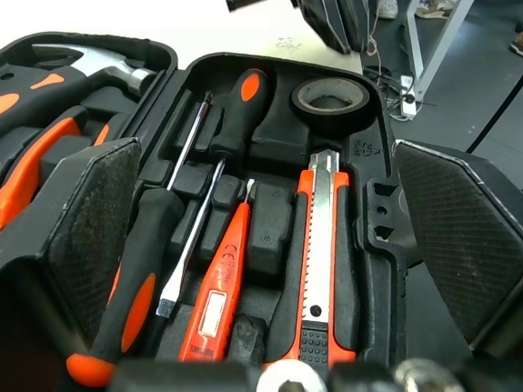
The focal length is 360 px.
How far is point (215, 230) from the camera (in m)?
0.182
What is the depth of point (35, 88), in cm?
23.0
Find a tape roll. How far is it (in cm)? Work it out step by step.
Pixel: (333, 105)
Endpoints: (296, 109), (370, 105)
Apparent span = √((370 − 296)² + (109 − 105)²) = 74 px
True span ≈ 4.5 cm
Distance from the camera = focal length × true span / apparent span = 360 × 4.5 / 74 = 21.9 cm
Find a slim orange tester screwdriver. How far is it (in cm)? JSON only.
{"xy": [207, 335], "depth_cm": 14.6}
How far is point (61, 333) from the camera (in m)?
0.063
